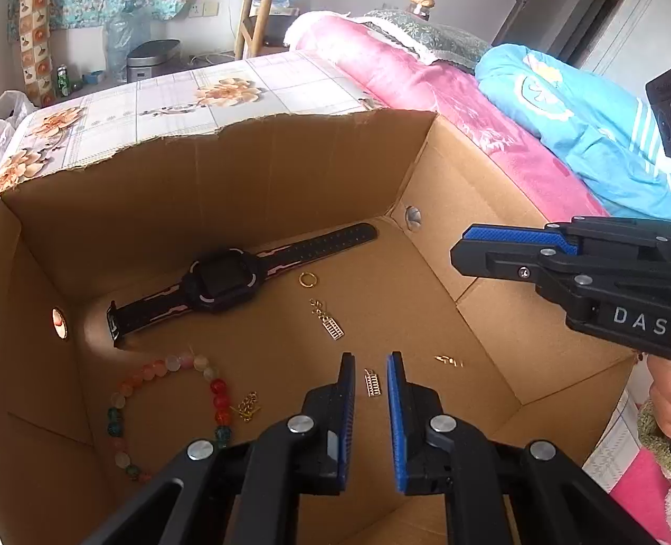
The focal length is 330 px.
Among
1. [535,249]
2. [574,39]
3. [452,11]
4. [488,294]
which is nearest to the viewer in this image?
[535,249]

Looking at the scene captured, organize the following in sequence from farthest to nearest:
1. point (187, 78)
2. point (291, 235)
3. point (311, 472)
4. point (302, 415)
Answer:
point (187, 78), point (291, 235), point (302, 415), point (311, 472)

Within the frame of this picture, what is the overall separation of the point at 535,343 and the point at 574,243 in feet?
0.330

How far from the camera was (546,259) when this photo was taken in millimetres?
108

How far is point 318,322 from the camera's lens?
8.73 inches

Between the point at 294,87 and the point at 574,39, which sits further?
the point at 574,39

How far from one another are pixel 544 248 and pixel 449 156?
0.419 ft

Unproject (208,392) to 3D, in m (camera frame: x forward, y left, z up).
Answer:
(0.177, 0.079, -0.071)

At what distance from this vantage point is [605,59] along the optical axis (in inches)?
55.45

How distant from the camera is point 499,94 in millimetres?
525

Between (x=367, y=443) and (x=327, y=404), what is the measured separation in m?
0.113

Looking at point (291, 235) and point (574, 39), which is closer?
point (291, 235)

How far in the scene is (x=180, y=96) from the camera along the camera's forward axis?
1.241ft

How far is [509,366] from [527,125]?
1.700 feet

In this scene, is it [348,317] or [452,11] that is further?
[452,11]

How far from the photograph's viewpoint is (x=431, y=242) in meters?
0.265

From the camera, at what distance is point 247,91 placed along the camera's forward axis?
41.0cm

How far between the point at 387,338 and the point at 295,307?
6.9 centimetres

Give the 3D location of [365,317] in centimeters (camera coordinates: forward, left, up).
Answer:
(23.2, -2.2, -3.3)

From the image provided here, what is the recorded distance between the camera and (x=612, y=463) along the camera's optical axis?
0.583ft

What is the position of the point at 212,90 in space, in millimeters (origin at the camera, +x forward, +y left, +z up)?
(400, 188, 266)

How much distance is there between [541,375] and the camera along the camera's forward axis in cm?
19.4

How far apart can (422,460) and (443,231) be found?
0.687 feet
